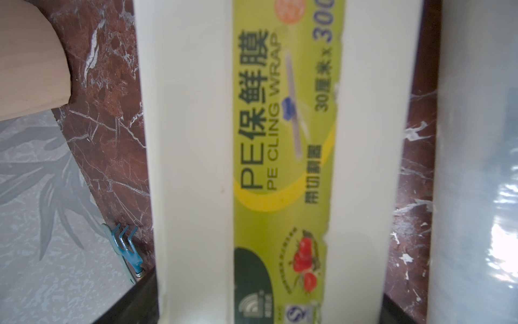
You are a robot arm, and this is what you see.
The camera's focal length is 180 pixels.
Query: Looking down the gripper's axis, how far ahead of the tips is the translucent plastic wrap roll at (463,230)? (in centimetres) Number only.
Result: 5.0
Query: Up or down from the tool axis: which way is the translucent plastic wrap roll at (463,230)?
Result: down
